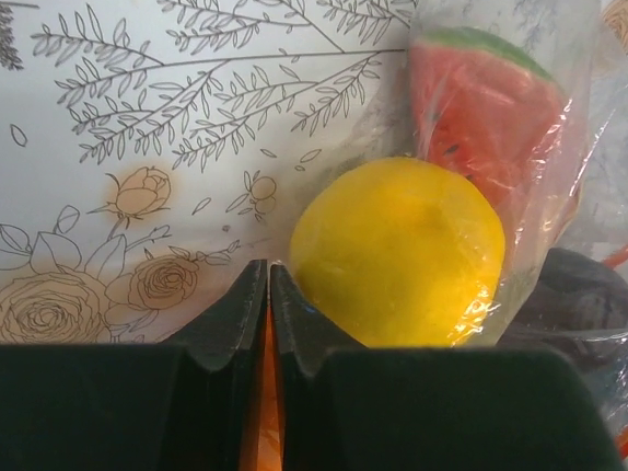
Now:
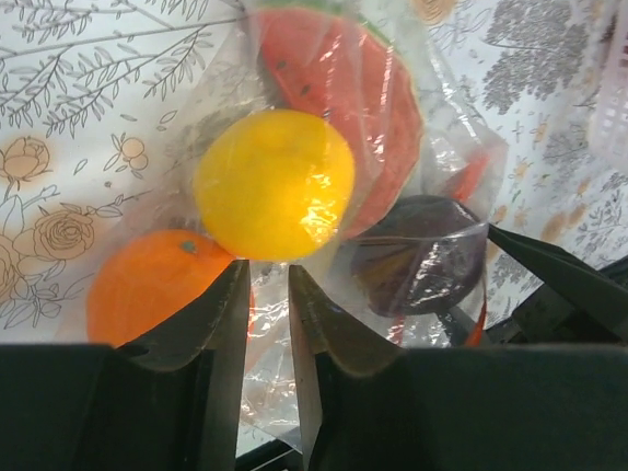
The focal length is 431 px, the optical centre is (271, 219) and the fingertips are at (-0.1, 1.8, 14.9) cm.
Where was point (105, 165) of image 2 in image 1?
[229, 206]
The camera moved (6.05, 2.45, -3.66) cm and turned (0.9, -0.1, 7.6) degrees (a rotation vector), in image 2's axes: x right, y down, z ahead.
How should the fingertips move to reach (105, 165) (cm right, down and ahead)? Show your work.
Match in image 1: (229, 206)
Lens distortion: small
Without the rotation = (229, 206) rotated by (-0.9, 0.1, -7.6) degrees = (229, 218)
Shift in x = 229 - 105 = 124 px
Pixels from centre = 229 - 271 = -42 px
Depth = (focal length * move right - pixels from centre * move ahead) / shift = (431 * 6.05 - (-42) * (-3.66)) / 124 = (2607.55 - 153.72) / 124 = 2453.83 / 124 = 19.8 cm
Right of the camera = (x - centre x) * depth / focal length = (105 - 271) * 19.8 / 431 = -7.6 cm
Down from the camera = (y - centre y) * depth / focal length = (165 - 219) * 19.8 / 431 = -2.5 cm
Offset = (right, down, depth) - fingertips = (-7.6, -2.5, 19.8) - (-0.1, 1.8, 14.9) = (-7.5, -4.3, 4.9) cm
Would closing now pinch that exact spot? no
